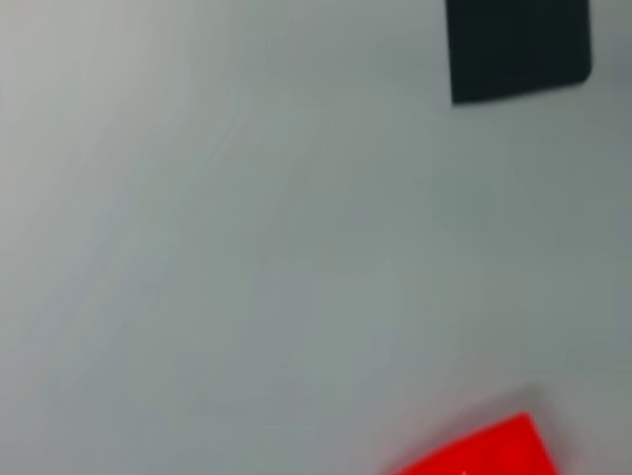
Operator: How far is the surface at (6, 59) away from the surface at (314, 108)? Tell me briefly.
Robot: The surface at (6, 59) and the surface at (314, 108) sit about 6.7 cm from each other.
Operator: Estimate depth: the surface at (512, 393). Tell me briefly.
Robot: Measured from the camera, the surface at (512, 393) is 21.3 cm away.
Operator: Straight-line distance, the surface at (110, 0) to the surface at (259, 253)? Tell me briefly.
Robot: The surface at (110, 0) and the surface at (259, 253) are 6.9 cm apart.
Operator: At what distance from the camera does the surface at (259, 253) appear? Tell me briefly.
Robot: The range from the camera to the surface at (259, 253) is 22.9 cm.
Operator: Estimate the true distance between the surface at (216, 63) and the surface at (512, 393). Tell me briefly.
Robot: distance from the surface at (216, 63) to the surface at (512, 393) is roughly 9.5 cm
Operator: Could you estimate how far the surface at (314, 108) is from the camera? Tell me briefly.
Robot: Seen from the camera, the surface at (314, 108) lies at a depth of 24.2 cm.
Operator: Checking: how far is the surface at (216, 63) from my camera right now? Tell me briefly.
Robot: Seen from the camera, the surface at (216, 63) lies at a depth of 24.8 cm.
